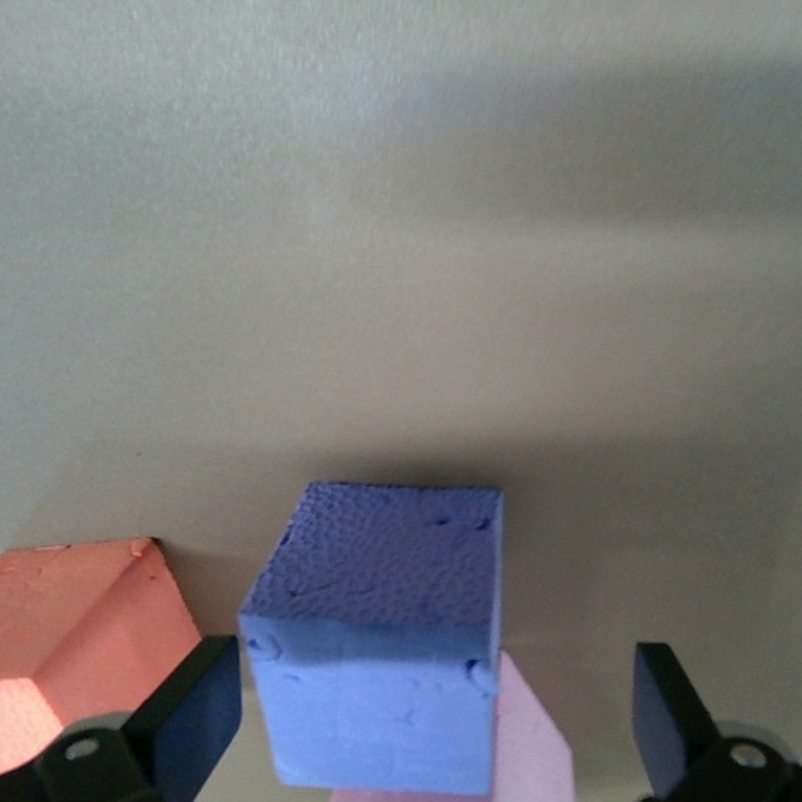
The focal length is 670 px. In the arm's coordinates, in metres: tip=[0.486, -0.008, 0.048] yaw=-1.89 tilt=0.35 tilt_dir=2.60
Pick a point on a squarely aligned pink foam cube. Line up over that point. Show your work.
Squarely aligned pink foam cube: at (61, 636)
Spot straight below the gripper: (437, 676)
Offset right in the picture ≈ -0.108 m
Offset up in the picture ≈ -0.003 m
Picture right, in the arm's axes = (cos(yaw), sin(yaw)) = (cos(-1.89), sin(-1.89)) = (-0.314, -0.949)
Picture up, in the arm's axes = (-sin(yaw), cos(yaw)) = (0.949, -0.314)
Move = offset right * picture right + offset up * picture up = -0.108 * (-0.314, -0.949) + (-0.003) * (0.949, -0.314) = (0.031, 0.103) m
Target = tip + move = (0.486, -0.008) + (0.031, 0.103) = (0.517, 0.095) m
Length of the move = sqrt(0.031^2 + 0.103^2) = 0.108 m
Already lined up (within 0.02 m)? 0.108 >= 0.02, so no
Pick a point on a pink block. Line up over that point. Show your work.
Pink block: at (530, 797)
Spot straight below the gripper: (437, 676)
Offset right in the picture ≈ 0.023 m
Offset up in the picture ≈ -0.066 m
Picture right, in the arm's axes = (cos(yaw), sin(yaw)) = (cos(-1.89), sin(-1.89)) = (-0.314, -0.949)
Picture up, in the arm's axes = (-sin(yaw), cos(yaw)) = (0.949, -0.314)
Move = offset right * picture right + offset up * picture up = 0.023 * (-0.314, -0.949) + (-0.066) * (0.949, -0.314) = (-0.070, -0.001) m
Target = tip + move = (0.486, -0.008) + (-0.070, -0.001) = (0.416, -0.009) m
Length of the move = sqrt((-0.070)^2 + (-0.001)^2) = 0.070 m
Already lined up (within 0.02 m)? 0.070 >= 0.02, so no
